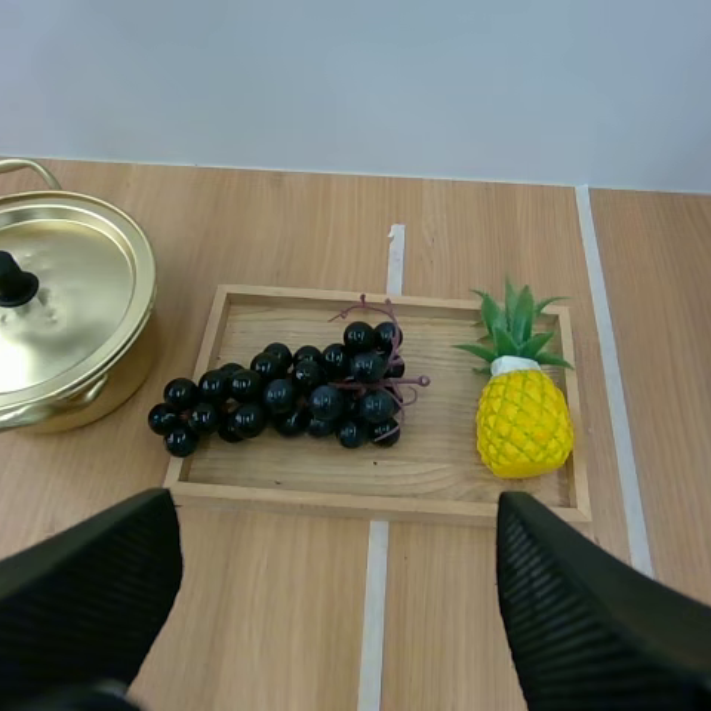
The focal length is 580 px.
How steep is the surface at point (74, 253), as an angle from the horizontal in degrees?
12

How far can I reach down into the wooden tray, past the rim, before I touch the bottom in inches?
0.6

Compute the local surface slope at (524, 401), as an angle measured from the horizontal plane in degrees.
11

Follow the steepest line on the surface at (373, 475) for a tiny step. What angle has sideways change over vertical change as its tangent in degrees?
89

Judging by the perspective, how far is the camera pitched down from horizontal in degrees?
60

